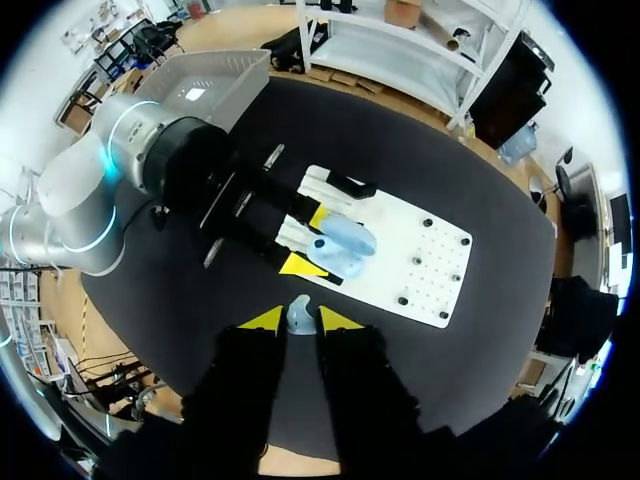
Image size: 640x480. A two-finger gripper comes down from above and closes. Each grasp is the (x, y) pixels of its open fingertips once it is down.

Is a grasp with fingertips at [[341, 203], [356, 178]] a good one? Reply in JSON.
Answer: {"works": true}

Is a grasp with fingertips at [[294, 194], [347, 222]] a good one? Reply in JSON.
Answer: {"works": false, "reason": "misses"}

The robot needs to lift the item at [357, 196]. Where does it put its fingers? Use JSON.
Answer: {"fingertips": [[344, 203], [354, 177]]}

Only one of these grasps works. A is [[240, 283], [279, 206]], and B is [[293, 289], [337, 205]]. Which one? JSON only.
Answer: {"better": "B", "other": "finger_hits_object"}

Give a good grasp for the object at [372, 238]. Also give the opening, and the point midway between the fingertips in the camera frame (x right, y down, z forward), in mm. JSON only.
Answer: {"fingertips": [[261, 271], [315, 192]], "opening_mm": 88, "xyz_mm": [-17, -2, 190]}

